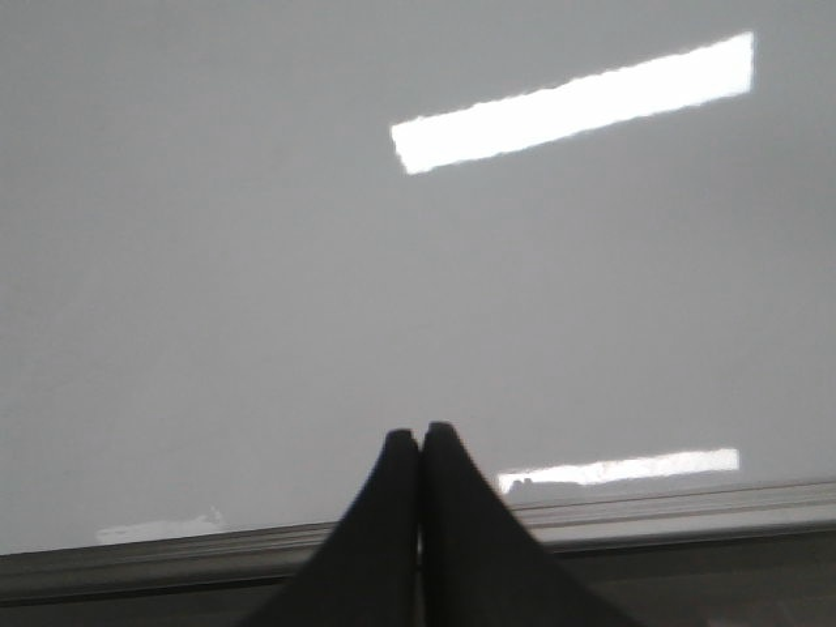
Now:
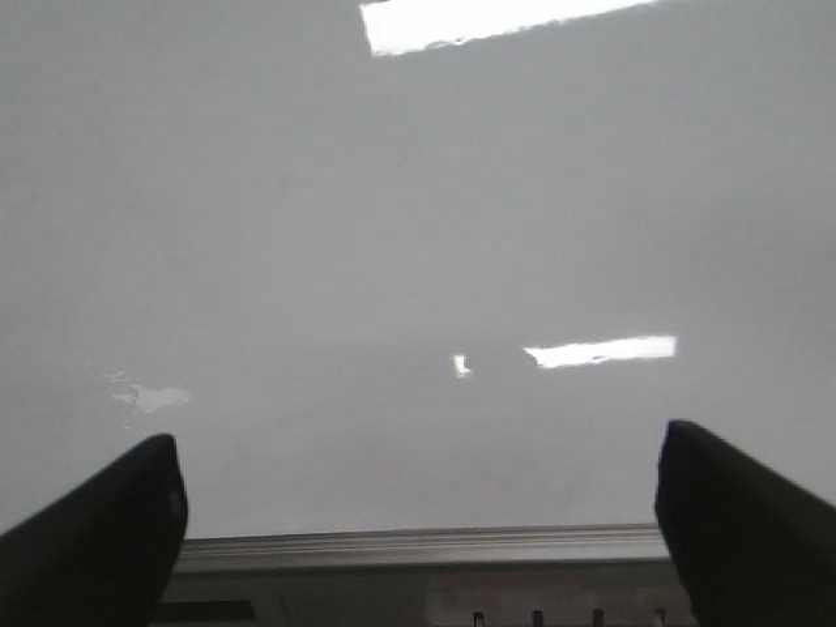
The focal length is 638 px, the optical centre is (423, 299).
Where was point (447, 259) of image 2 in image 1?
[449, 210]
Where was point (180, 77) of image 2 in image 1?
[184, 67]
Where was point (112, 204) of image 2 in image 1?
[112, 188]
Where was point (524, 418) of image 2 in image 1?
[543, 372]
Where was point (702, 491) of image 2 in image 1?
on the gripper
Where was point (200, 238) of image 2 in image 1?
[195, 212]
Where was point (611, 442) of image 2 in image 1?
[648, 392]
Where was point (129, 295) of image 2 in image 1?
[121, 275]
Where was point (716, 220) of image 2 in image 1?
[739, 144]
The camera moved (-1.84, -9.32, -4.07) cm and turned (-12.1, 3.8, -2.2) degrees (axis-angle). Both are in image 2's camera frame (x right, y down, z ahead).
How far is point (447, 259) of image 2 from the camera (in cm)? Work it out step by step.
Match in image 1: (449, 210)
Lens distortion: small
Corrected for the turn = (449, 210) rotated by (12.1, -3.8, 2.2) degrees = (413, 67)
Parallax in y = 67 - 259 = -192 px
Pixels from centre = 67 - 299 = -232 px
Depth = (focal length * move down - pixels from centre * move ahead) / parallax = (638 * (-9.32) - (-232) * (-4.07)) / (-192) = (-5946.16 - 944.24) / (-192) = -6890.4 / (-192) = 35.9 cm
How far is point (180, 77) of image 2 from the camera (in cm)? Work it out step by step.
Match in image 1: (184, 67)
Lens distortion: small
Corrected for the turn = (184, 67) rotated by (12.1, -3.8, 2.2) degrees = (117, -123)
Parallax in y = -123 - 77 = -200 px
Pixels from centre = -123 - 299 = -422 px
Depth = (focal length * move down - pixels from centre * move ahead) / parallax = (638 * (-9.32) - (-422) * (-4.07)) / (-200) = (-5946.16 - 1717.54) / (-200) = -7663.7 / (-200) = 38.3 cm
